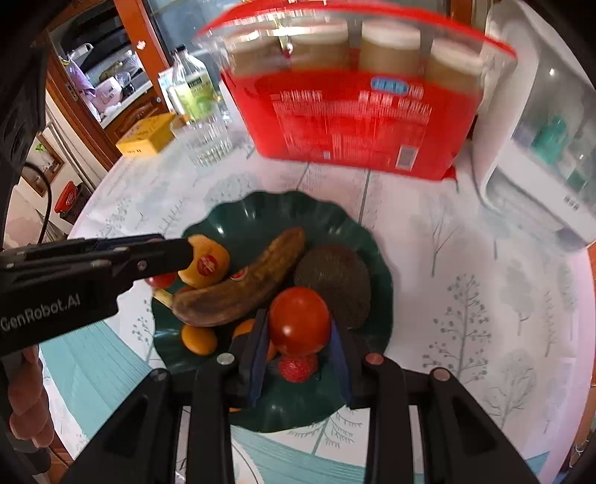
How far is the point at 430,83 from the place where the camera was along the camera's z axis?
133 mm

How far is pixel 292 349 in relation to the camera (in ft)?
0.348

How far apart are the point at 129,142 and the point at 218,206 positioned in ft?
1.272

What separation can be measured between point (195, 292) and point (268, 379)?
0.102m

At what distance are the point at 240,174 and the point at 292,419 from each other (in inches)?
12.17

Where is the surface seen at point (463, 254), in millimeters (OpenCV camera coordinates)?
(189, -2, 212)

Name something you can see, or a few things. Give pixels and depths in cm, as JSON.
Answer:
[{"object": "dark green plate", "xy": [260, 212], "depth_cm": 24.9}, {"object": "brown banana", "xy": [242, 290], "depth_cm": 18.2}, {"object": "dark avocado", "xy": [331, 279], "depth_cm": 16.3}, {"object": "strawberry", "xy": [298, 367], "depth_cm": 16.1}]

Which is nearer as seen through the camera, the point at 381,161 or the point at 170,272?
the point at 170,272

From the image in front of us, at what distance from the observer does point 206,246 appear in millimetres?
201

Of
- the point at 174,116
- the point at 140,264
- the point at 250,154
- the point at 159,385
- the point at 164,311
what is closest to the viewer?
the point at 159,385

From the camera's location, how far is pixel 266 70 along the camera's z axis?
0.557 feet

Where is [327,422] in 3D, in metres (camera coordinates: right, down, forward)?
(0.026, 0.149, 0.164)

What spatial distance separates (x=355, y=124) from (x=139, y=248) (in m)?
0.229

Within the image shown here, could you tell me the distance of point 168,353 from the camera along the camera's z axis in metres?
0.186

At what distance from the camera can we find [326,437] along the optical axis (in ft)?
0.515

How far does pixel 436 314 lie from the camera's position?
0.191m

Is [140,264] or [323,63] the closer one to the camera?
[140,264]

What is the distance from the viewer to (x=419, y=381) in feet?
0.222
